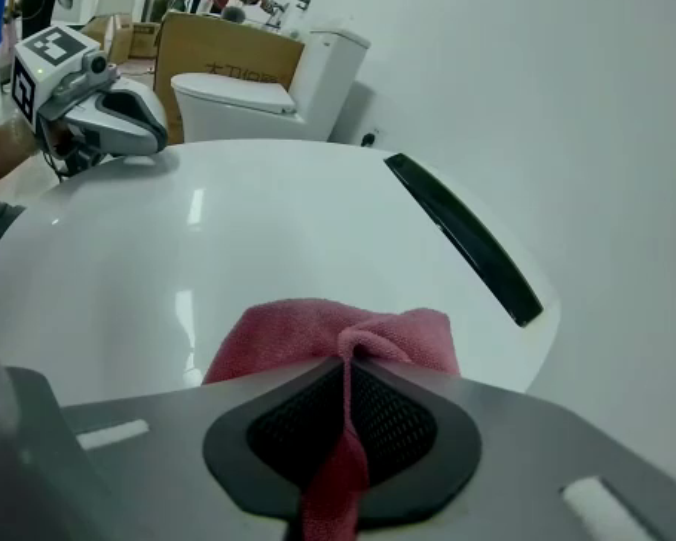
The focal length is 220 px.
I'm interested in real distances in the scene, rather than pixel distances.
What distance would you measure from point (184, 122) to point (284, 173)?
27.49 inches

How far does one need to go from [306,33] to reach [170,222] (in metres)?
1.082

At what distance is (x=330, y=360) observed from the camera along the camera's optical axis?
0.109 m

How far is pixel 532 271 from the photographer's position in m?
0.255

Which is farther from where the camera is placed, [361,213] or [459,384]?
[361,213]

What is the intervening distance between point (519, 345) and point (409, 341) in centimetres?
14.9

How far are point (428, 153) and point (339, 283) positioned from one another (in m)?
0.531

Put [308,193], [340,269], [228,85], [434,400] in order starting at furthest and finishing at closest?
[228,85] > [308,193] > [340,269] > [434,400]

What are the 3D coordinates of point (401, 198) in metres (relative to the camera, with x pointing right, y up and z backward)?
(0.079, 0.088, -0.260)

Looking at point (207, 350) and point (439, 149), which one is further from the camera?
point (439, 149)

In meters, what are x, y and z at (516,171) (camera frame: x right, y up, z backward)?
(0.361, 0.191, -0.349)

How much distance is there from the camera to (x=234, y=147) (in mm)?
238

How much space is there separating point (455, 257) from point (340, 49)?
0.715 metres

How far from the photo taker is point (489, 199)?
1.339 ft

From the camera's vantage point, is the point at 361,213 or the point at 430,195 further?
the point at 430,195

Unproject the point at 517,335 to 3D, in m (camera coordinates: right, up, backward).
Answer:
(0.169, -0.066, -0.177)

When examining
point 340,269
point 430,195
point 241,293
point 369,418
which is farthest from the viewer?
point 430,195

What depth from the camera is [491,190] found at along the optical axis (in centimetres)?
40.2

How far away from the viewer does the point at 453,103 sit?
0.428 meters

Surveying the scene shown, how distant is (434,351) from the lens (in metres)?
0.108

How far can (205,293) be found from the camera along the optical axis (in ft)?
0.426

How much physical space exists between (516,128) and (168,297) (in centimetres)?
59.8

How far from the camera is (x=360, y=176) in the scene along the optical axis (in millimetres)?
270
